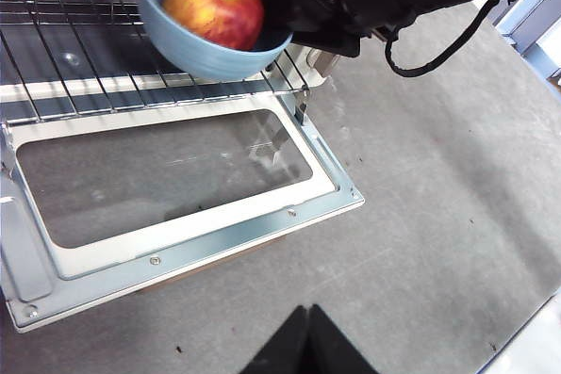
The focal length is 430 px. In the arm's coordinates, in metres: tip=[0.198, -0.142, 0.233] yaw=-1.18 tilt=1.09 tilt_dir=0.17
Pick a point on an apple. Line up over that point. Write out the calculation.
Apple: pixel (224, 15)
Going straight down, the gripper lands: below the image
Offset right in the image: about -0.043 m
Offset up in the image: about 0.253 m
Image right, in the arm's axes = (cos(yaw), sin(yaw)) = (cos(-1.18), sin(-1.18)) = (0.381, -0.925)
Image up, in the arm's axes = (-sin(yaw), cos(yaw)) = (0.925, 0.381)
Move = offset right * image right + offset up * image up = -0.043 * (0.381, -0.925) + 0.253 * (0.925, 0.381) = (0.218, 0.136) m
Goal = tip + move = (0.198, -0.142) + (0.218, 0.136) = (0.416, -0.006) m
Length of the move = sqrt(0.218^2 + 0.136^2) = 0.257 m
Lined up before moving (within 0.02 m)? 0.257 >= 0.02, so no
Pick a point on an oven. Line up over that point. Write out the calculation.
Oven: pixel (147, 170)
Going straight down, the gripper lands: below the image
Offset right in the image: about -0.072 m
Offset up in the image: about 0.217 m
Image right, in the arm's axes = (cos(yaw), sin(yaw)) = (cos(-1.18), sin(-1.18)) = (0.381, -0.925)
Image up, in the arm's axes = (-sin(yaw), cos(yaw)) = (0.925, 0.381)
Move = offset right * image right + offset up * image up = -0.072 * (0.381, -0.925) + 0.217 * (0.925, 0.381) = (0.173, 0.149) m
Goal = tip + move = (0.198, -0.142) + (0.173, 0.149) = (0.371, 0.007) m
Length of the move = sqrt(0.173^2 + 0.149^2) = 0.228 m
Lined up before moving (within 0.02 m)? 0.228 >= 0.02, so no
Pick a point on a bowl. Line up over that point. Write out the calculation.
Bowl: pixel (206, 59)
Going straight down, the gripper lands: below the image
Offset right in the image: about -0.048 m
Offset up in the image: about 0.228 m
Image right, in the arm's axes = (cos(yaw), sin(yaw)) = (cos(-1.18), sin(-1.18)) = (0.381, -0.925)
Image up, in the arm's axes = (-sin(yaw), cos(yaw)) = (0.925, 0.381)
Move = offset right * image right + offset up * image up = -0.048 * (0.381, -0.925) + 0.228 * (0.925, 0.381) = (0.193, 0.131) m
Goal = tip + move = (0.198, -0.142) + (0.193, 0.131) = (0.391, -0.011) m
Length of the move = sqrt(0.193^2 + 0.131^2) = 0.233 m
Lined up before moving (within 0.02 m)? 0.233 >= 0.02, so no
